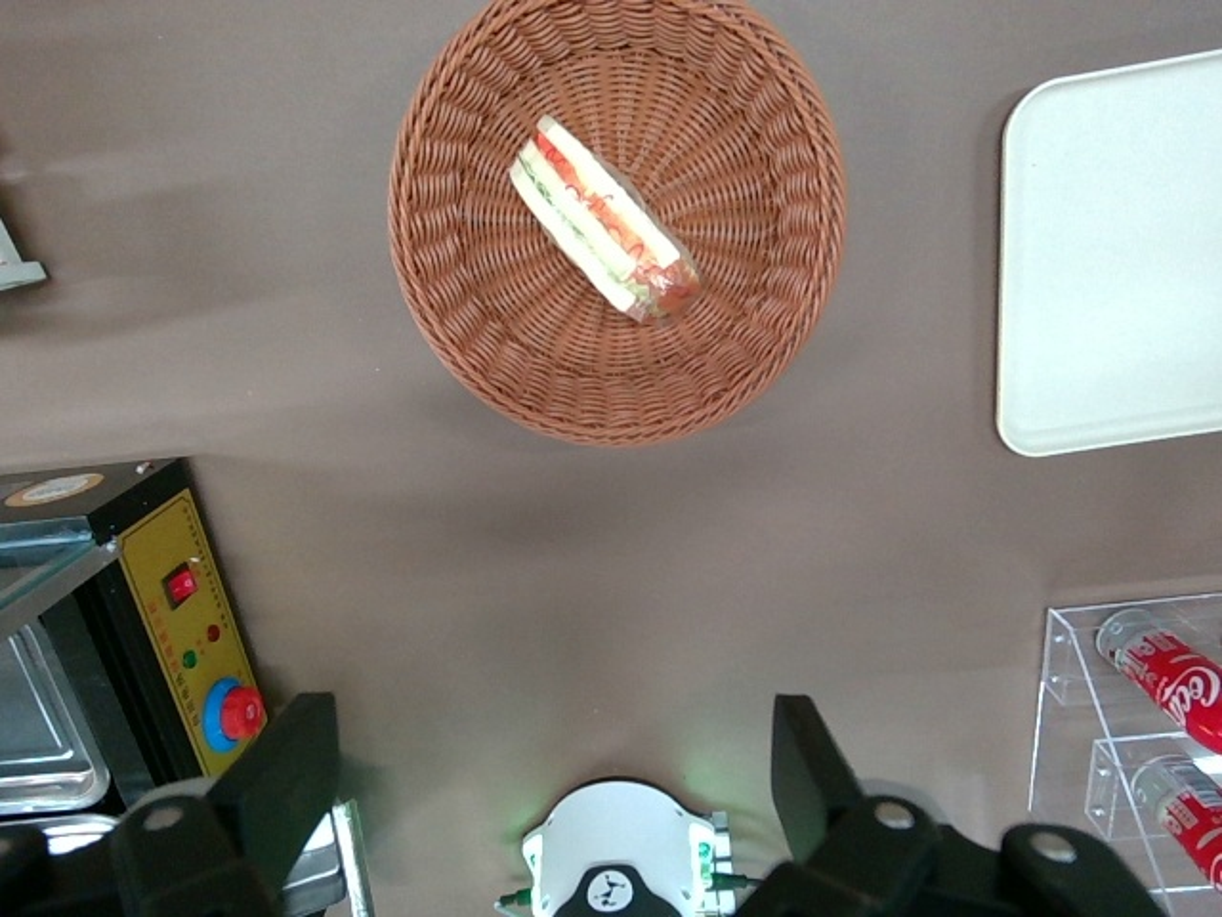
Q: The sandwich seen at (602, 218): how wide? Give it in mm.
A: 53 millimeters
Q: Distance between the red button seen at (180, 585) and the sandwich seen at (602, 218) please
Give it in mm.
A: 421 millimeters
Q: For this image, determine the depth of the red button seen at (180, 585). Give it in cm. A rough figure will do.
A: 56 centimeters
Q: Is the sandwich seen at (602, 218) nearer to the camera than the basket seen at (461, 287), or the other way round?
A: the sandwich
